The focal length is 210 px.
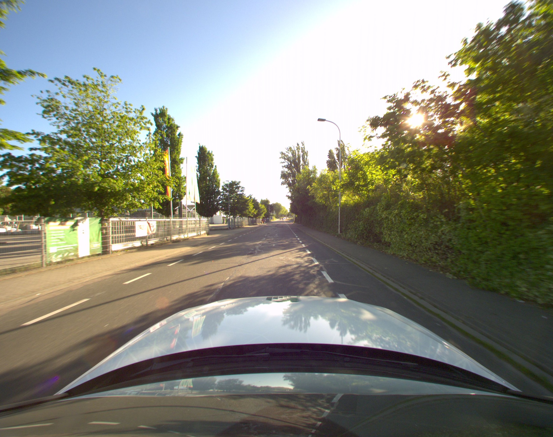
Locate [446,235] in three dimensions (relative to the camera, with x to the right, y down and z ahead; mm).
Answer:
(4484, 472, 5595)

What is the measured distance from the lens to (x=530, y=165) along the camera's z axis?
3597 mm

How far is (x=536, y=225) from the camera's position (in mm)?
3629

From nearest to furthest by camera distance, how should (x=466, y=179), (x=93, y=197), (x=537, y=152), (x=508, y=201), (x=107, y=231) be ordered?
1. (x=537, y=152)
2. (x=508, y=201)
3. (x=466, y=179)
4. (x=93, y=197)
5. (x=107, y=231)

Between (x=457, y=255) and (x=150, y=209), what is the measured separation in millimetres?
15099

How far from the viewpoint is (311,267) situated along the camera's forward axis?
6378mm

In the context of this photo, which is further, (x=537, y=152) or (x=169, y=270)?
(x=169, y=270)

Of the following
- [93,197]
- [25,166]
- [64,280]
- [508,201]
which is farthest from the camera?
[93,197]

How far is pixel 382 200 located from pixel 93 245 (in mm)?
12242

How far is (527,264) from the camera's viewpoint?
3.68 meters

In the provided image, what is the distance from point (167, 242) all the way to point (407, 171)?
13778mm

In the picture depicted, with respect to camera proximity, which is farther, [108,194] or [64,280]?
[108,194]

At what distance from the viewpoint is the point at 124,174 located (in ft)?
32.7

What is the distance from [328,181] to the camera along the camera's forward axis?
2147 cm

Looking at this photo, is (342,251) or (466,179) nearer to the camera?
(466,179)

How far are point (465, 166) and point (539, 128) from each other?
141 cm

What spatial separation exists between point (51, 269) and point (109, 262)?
1426 mm

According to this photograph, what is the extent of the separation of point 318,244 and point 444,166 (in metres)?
7.43

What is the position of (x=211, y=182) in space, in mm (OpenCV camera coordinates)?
(-10307, -5134, 30864)

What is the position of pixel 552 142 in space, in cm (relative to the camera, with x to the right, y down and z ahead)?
(436, -118, 332)

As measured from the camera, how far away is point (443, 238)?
5672 millimetres

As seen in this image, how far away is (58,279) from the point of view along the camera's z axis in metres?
5.50

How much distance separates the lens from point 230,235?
21.1 meters
